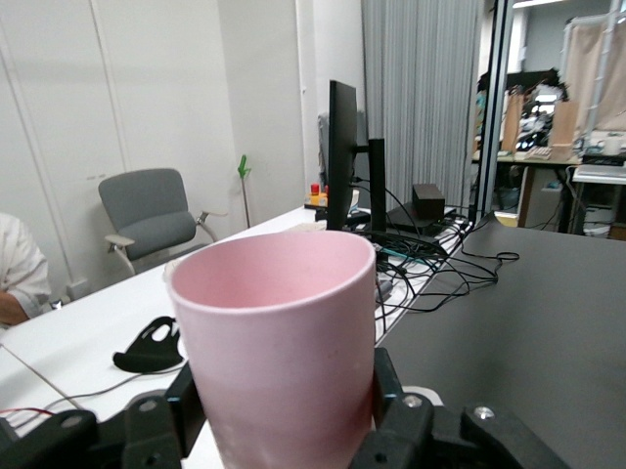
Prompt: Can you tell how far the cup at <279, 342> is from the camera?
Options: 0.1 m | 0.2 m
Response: 0.1 m

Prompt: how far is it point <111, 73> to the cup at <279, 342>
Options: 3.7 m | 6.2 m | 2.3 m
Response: 2.3 m

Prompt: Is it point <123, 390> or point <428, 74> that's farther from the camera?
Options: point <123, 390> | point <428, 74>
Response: point <428, 74>

